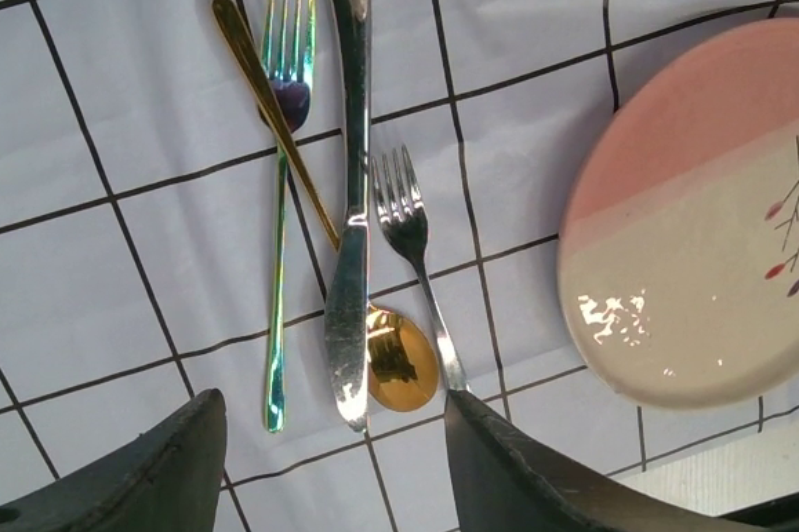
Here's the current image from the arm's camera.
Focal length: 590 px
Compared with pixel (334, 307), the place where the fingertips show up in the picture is lower.
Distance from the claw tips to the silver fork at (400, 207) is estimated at 16.2 centimeters.
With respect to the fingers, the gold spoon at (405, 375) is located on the right.
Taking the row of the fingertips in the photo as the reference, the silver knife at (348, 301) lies above it.
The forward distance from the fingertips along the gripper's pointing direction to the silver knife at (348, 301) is 11.8 centimeters.
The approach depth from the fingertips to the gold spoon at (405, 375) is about 10.3 centimeters.
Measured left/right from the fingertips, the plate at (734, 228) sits 21.5 centimeters right.
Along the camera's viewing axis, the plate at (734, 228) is 31.8 centimeters out.
